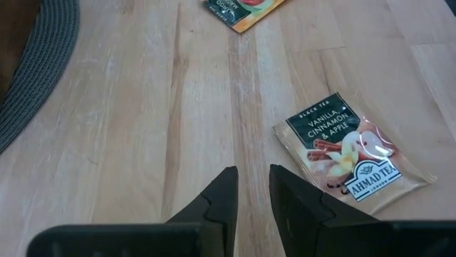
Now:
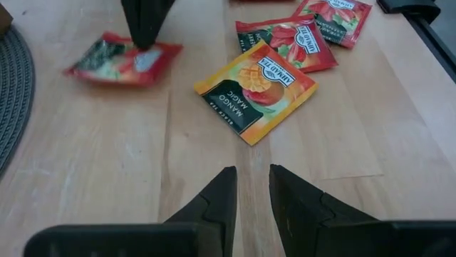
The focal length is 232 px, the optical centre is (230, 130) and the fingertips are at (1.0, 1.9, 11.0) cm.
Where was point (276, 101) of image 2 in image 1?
[262, 1]
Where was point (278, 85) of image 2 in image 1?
out of view
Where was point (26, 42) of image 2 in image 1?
out of view
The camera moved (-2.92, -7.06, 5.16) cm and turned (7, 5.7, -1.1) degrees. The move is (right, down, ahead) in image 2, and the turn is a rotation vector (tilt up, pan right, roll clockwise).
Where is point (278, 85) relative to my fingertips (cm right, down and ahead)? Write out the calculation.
Match in image 1: out of view, so can't triangulate
Depth by eye ≈ 17.4 cm
Right of the camera = (x − centre x) × depth ÷ focal length = (278 − 230) × 17.4 ÷ 232 = 3.6 cm
Down from the camera = (y − centre y) × depth ÷ focal length = (85 − 130) × 17.4 ÷ 232 = -3.4 cm
Offset = (right, down, depth) − fingertips = (3.6, -3.4, 17.4) − (1.0, 1.9, 11.0) = (2.6, -5.3, 6.4) cm
Would the fingertips close on that exact spot? no
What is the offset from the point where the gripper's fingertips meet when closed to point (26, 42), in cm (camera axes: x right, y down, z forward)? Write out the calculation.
Match in image 1: out of view, so can't triangulate
Depth by eye ≈ 20.8 cm
Right of the camera ≈ -18.5 cm
Down from the camera ≈ -8.0 cm
Offset = (right, down, depth) − fingertips = (-18.5, -8.0, 20.8) − (1.0, 1.9, 11.0) = (-19.5, -9.9, 9.8) cm
Would the fingertips close on that exact spot? no
